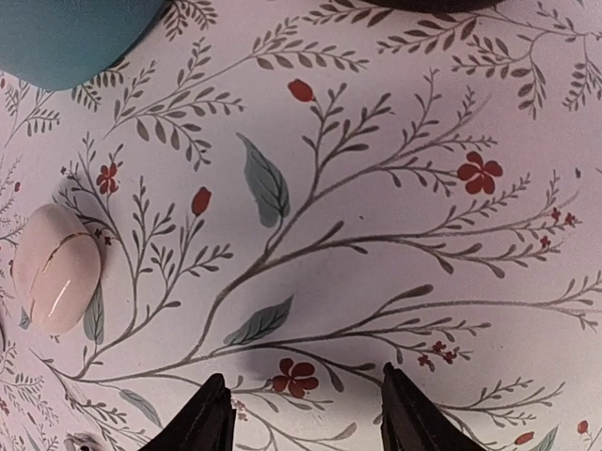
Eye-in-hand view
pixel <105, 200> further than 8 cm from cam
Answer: Yep
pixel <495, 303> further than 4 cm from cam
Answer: Yep
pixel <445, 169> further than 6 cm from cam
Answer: Yep
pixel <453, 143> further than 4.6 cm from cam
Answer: Yep
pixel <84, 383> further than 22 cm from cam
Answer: Nope
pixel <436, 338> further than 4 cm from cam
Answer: Yep
